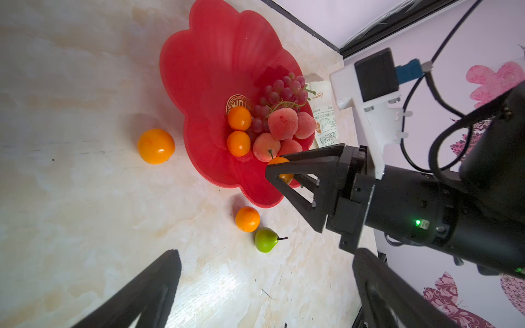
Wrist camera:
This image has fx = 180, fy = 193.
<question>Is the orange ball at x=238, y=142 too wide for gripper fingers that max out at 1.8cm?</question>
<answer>yes</answer>
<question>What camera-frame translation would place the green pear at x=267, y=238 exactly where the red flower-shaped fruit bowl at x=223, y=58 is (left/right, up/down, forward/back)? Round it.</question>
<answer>6cm left, 24cm up, 0cm forward</answer>
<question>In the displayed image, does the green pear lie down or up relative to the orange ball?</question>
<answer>down</answer>
